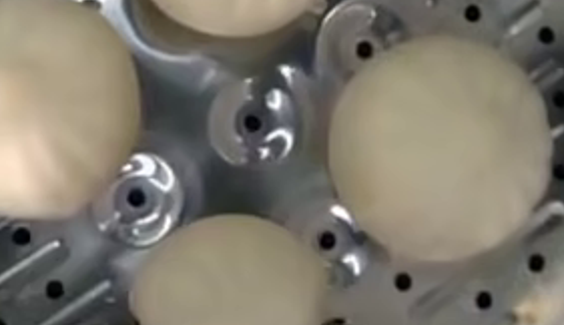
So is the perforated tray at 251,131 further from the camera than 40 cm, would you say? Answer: nope
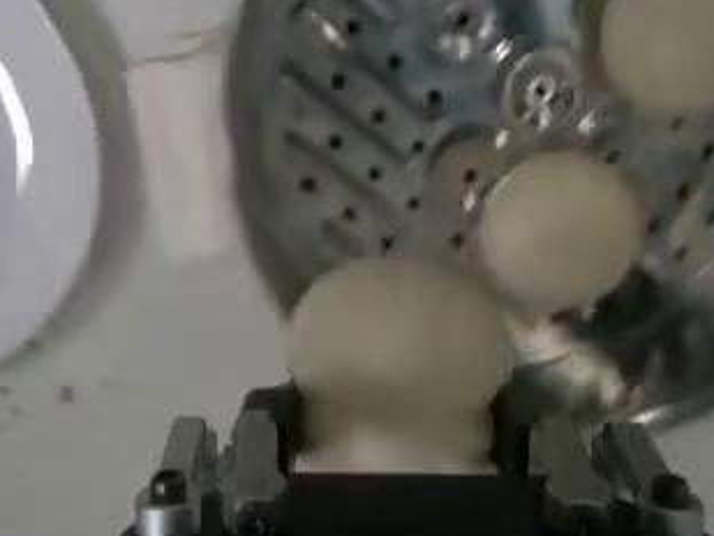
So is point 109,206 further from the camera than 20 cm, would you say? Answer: yep
